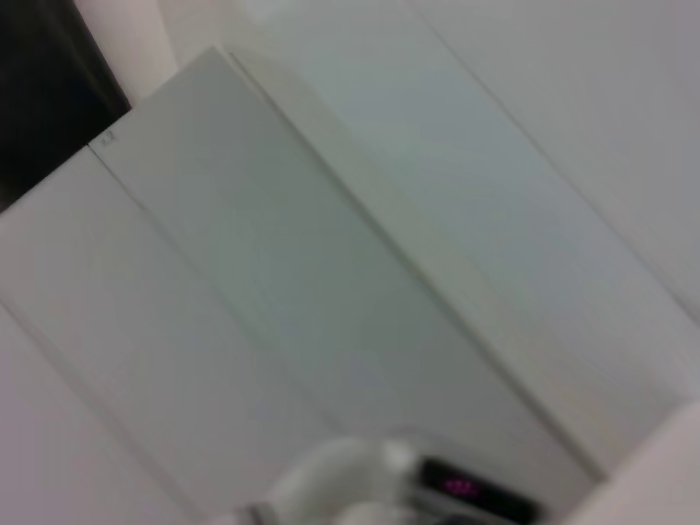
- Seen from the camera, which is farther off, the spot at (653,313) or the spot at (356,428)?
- the spot at (356,428)
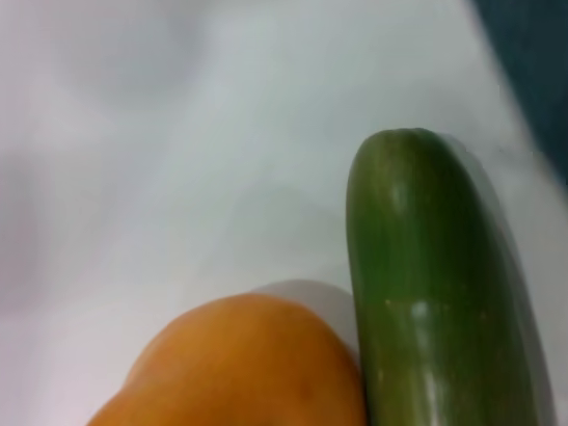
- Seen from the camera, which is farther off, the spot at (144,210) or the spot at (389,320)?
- the spot at (144,210)
